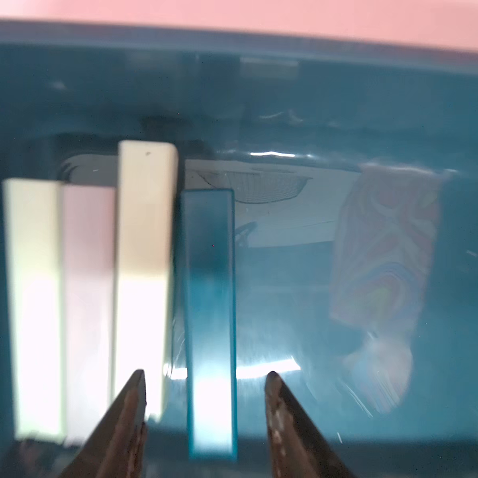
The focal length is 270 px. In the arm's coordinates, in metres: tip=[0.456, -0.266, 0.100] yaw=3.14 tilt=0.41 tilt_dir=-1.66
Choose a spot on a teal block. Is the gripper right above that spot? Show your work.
Teal block: at (210, 314)
Spot straight below the gripper: (198, 332)
Offset right in the picture ~ 0.007 m
Offset up in the picture ~ 0.009 m
Picture right, in the arm's axes = (cos(yaw), sin(yaw)) = (cos(3.14), sin(3.14)) = (-1.000, 0.002)
Picture up, in the arm's axes = (-sin(yaw), cos(yaw)) = (-0.002, -1.000)
Move = offset right * picture right + offset up * picture up = 0.007 * (-1.000, 0.002) + 0.009 * (-0.002, -1.000) = (-0.007, -0.009) m
New position = tip + move = (0.456, -0.266) + (-0.007, -0.009) = (0.449, -0.275) m
Distance to move = sqrt((-0.007)**2 + (-0.009)**2) = 0.011 m
Lined up (within 0.02 m)? 0.011 < 0.02, so yes
